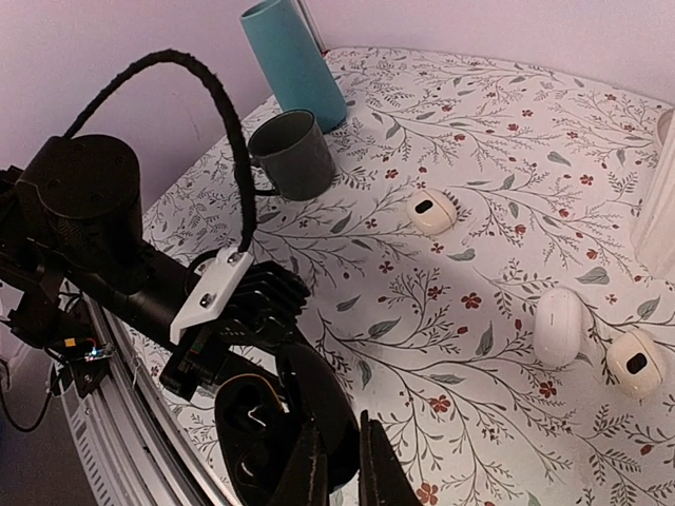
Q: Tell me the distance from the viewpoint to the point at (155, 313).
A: It's about 0.201 m away.
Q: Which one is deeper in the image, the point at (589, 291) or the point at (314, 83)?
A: I'd go with the point at (314, 83).
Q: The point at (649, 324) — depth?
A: The point at (649, 324) sits about 0.225 m away.
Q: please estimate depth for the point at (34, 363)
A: The point at (34, 363) sits about 0.480 m away.
